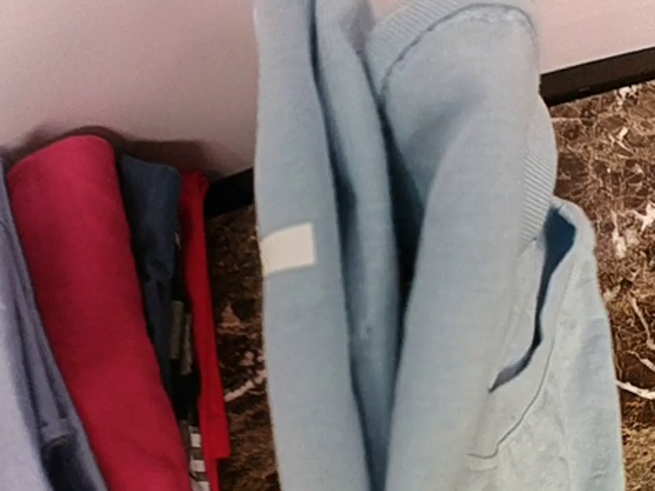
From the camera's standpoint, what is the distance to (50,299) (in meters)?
0.208

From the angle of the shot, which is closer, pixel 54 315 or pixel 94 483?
pixel 94 483

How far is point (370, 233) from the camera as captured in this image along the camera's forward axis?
76 mm

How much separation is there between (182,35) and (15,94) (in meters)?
0.099

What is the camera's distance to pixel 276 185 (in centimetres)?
7.2

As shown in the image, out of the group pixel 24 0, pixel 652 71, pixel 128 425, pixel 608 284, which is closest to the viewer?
pixel 24 0

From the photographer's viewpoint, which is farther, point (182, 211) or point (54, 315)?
point (182, 211)

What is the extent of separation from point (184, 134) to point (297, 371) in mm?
246

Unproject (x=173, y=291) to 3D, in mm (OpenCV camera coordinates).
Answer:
(-89, 26, 263)

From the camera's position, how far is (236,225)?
31.0 centimetres

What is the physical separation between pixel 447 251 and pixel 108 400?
0.635ft

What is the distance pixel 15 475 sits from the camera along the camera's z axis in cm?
14.6

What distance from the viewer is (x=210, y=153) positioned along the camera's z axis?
305 millimetres

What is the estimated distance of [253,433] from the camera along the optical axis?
0.879ft

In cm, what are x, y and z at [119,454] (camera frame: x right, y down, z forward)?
(-9.9, 9.7, 19.3)

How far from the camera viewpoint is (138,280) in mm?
245

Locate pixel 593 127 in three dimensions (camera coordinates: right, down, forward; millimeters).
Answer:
(166, -75, 257)

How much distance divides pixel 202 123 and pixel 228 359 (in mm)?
146

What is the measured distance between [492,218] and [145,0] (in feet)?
0.620

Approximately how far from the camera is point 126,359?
21.5 cm

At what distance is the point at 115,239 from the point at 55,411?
9.8cm

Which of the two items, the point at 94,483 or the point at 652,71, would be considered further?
the point at 652,71

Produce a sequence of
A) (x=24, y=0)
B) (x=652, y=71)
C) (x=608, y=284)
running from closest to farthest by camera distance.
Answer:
(x=24, y=0) < (x=608, y=284) < (x=652, y=71)
